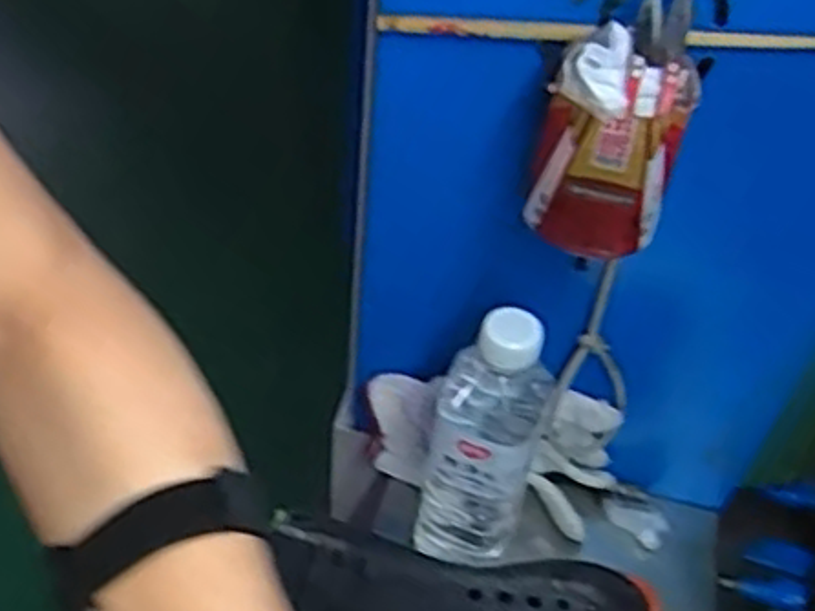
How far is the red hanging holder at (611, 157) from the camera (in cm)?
49.6
